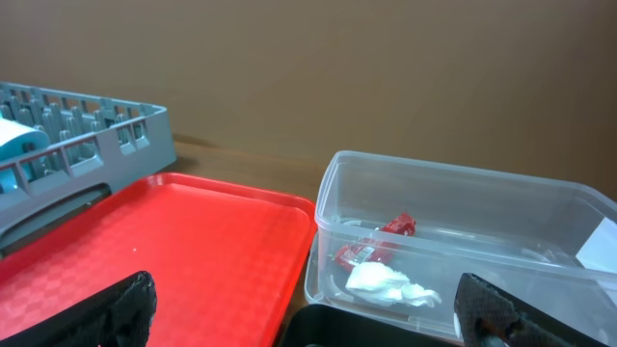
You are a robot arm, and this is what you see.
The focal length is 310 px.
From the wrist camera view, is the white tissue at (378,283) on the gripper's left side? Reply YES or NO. NO
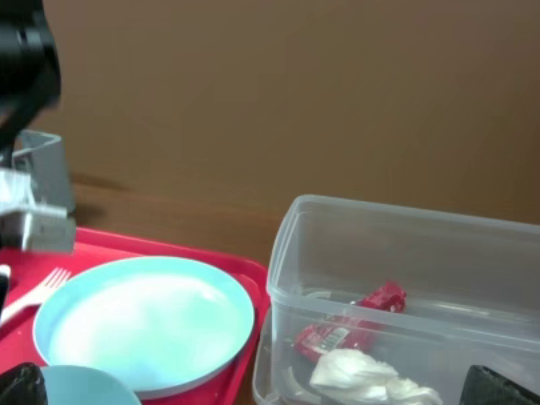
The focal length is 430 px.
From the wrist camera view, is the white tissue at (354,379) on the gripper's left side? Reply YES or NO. NO
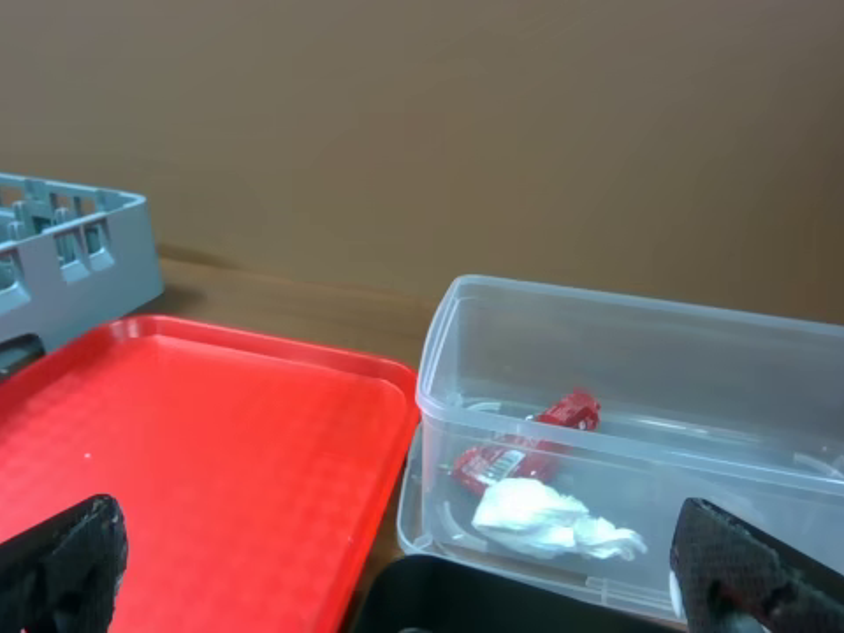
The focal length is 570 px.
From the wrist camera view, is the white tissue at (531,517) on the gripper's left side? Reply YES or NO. NO
